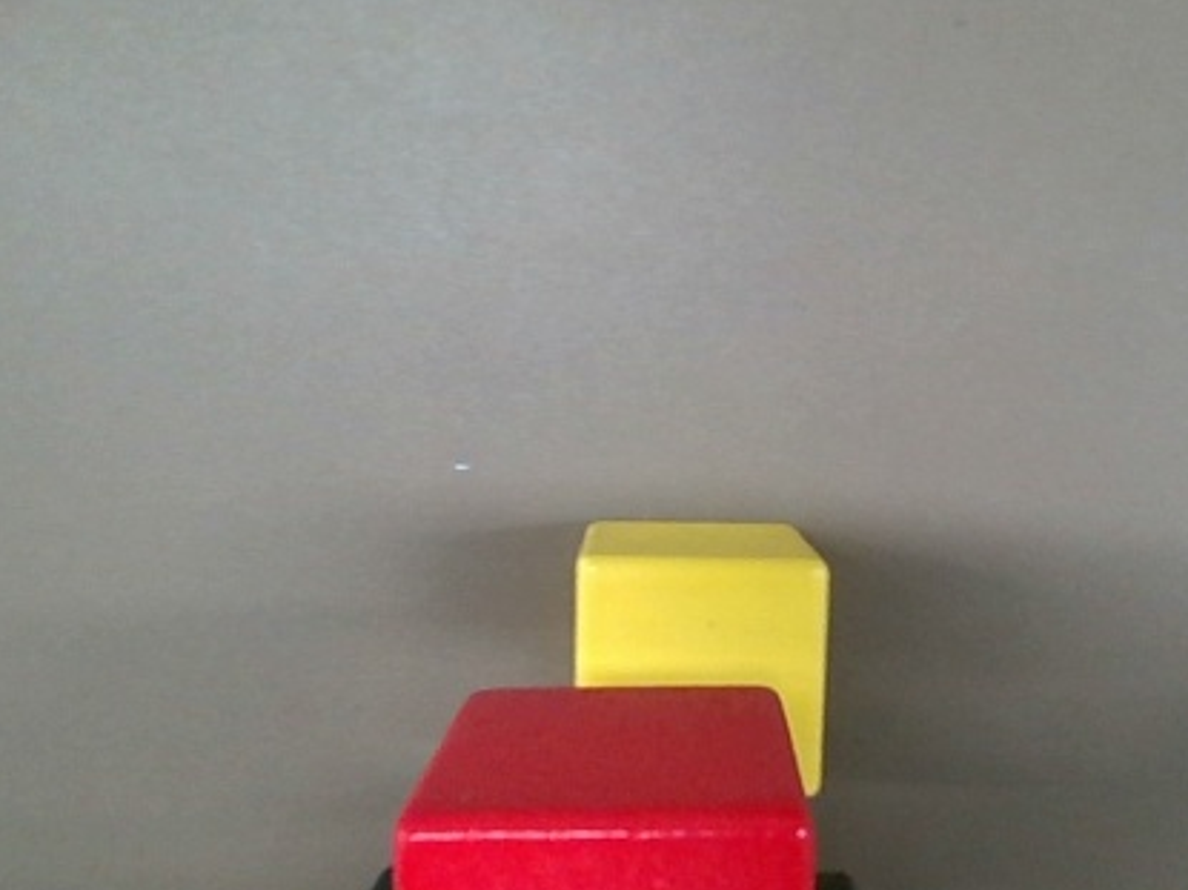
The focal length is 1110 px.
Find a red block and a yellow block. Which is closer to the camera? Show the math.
Red block: pixel (602, 842), depth ≈ 12.8 cm
Yellow block: pixel (679, 599), depth ≈ 21.7 cm
Compare the depths: 12.8 < 21.7
Closer to the camera: red block
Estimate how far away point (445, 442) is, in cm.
26.1
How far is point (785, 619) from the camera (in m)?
0.219
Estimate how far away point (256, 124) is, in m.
0.249
